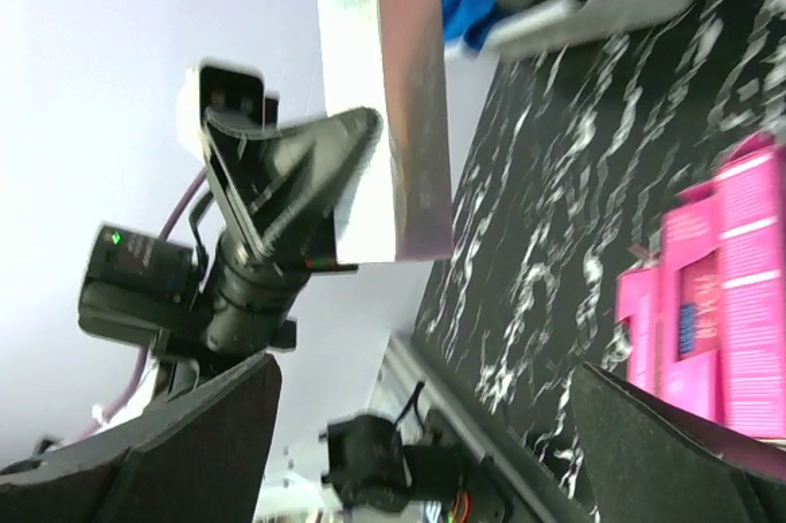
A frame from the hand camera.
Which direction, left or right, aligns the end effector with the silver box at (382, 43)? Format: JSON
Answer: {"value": "left"}
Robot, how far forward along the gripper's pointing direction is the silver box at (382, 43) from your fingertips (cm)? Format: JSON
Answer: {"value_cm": 13.2}
